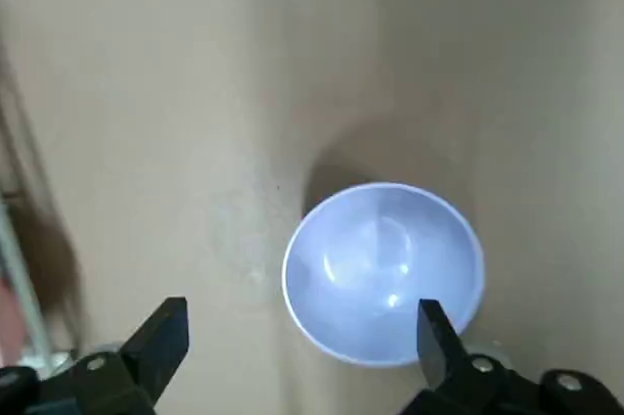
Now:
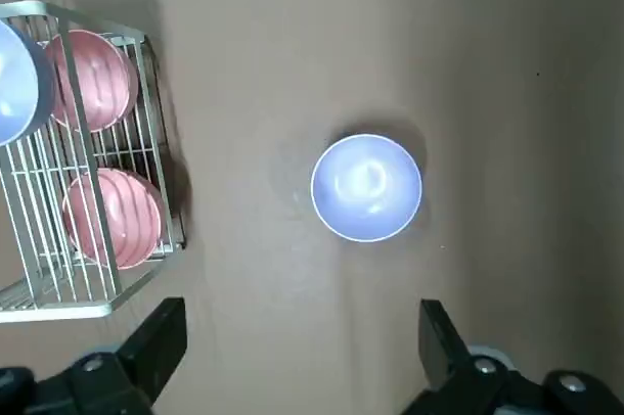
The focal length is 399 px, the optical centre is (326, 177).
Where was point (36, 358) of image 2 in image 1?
out of view
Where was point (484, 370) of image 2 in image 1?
on the gripper
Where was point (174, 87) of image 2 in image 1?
[25, 96]
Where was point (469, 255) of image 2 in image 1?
[540, 357]
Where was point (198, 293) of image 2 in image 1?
out of view
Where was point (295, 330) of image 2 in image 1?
out of view
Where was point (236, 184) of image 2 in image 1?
[154, 260]
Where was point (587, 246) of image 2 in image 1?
out of view
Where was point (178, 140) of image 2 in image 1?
[44, 189]
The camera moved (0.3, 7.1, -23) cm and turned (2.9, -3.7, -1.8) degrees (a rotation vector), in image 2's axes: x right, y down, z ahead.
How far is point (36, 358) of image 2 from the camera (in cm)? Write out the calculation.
Same point in image 1: out of view, so can't triangulate
Depth ≈ 65.1 cm
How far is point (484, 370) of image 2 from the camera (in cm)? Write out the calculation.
Same point in image 1: it moves with the camera, so can't triangulate
Depth ≈ 9.3 cm
